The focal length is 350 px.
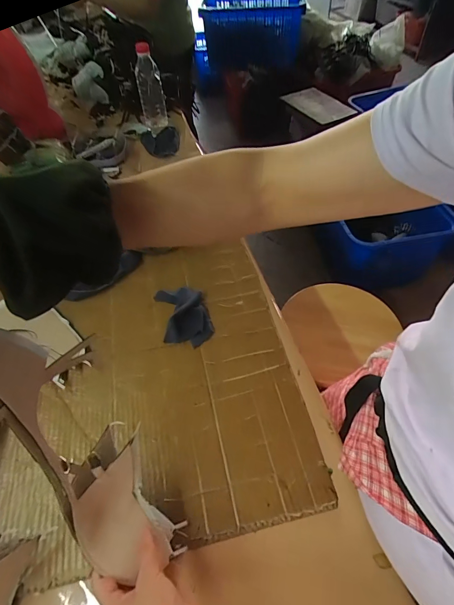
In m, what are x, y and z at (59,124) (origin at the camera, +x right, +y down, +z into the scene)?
(-0.513, -0.546, 1.073)

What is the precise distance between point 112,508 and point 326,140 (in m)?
0.437

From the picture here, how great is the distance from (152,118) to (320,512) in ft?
3.467

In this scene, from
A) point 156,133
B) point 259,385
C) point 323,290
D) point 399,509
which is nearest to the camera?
point 399,509

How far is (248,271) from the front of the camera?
704 mm

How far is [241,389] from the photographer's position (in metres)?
0.548

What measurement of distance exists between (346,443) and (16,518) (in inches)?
16.90

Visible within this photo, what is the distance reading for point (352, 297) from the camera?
2.807 ft

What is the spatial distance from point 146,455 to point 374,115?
18.96 inches

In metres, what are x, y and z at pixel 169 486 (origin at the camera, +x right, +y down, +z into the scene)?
(-0.078, 0.248, 0.470)

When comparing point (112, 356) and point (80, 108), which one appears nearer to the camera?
point (112, 356)

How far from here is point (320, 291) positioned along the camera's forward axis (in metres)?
0.884

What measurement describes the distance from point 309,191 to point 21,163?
2.838ft

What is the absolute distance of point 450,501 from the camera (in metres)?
0.262

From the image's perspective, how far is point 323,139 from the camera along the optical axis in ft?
0.893

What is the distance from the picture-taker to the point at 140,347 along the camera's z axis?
1.961 feet

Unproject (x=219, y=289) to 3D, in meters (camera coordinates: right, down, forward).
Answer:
(-0.014, -0.026, 0.671)

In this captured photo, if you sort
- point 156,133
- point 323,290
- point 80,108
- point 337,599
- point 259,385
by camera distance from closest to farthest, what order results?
point 337,599 < point 259,385 < point 323,290 < point 156,133 < point 80,108

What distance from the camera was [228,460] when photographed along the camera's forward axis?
1.586 ft

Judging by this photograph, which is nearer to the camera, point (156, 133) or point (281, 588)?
point (281, 588)

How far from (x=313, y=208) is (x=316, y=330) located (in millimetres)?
558

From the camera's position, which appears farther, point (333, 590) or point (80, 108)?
point (80, 108)

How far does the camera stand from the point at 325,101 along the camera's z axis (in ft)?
5.566
